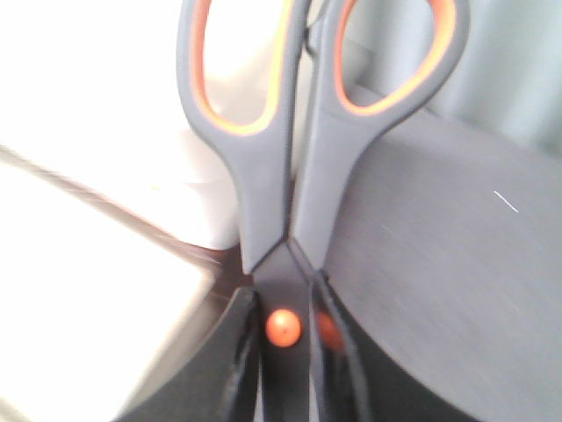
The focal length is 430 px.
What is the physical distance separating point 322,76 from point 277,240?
4.7 cm

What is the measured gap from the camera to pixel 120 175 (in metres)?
0.303

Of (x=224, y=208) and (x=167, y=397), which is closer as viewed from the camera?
(x=167, y=397)

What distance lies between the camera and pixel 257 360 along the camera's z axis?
98 mm

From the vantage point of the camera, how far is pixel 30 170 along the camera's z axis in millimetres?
414

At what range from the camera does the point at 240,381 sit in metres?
0.073

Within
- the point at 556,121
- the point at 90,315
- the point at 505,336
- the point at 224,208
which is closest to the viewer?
the point at 224,208

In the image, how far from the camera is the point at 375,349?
0.081 metres

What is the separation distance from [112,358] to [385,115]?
0.919 ft

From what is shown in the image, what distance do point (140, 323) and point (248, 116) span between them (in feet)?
0.577

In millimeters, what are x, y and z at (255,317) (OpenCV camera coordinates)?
(-5, 26, 96)

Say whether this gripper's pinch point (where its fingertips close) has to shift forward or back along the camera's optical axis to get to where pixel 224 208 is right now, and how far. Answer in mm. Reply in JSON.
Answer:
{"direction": "forward", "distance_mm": 173}

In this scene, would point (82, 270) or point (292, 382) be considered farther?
point (82, 270)

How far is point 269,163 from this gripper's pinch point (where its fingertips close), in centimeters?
4.2

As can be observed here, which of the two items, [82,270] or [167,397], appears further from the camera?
[82,270]

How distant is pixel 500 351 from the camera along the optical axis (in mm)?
406

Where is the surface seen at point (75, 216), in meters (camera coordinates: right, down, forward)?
(-0.177, 0.014, 0.380)

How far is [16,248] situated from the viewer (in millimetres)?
362

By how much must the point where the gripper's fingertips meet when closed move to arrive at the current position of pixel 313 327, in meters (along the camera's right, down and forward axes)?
(0.005, -0.003, -0.018)

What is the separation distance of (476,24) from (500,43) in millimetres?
36

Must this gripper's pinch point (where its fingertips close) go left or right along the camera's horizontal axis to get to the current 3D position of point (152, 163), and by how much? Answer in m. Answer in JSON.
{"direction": "left", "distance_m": 0.088}

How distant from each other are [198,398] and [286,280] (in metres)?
0.057

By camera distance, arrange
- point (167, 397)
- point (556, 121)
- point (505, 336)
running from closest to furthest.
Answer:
point (167, 397)
point (505, 336)
point (556, 121)

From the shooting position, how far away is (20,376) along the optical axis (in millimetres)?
302

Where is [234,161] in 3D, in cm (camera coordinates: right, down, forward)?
(-1.2, -1.1, 11.9)

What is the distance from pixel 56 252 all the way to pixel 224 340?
1.066ft

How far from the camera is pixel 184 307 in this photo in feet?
1.094
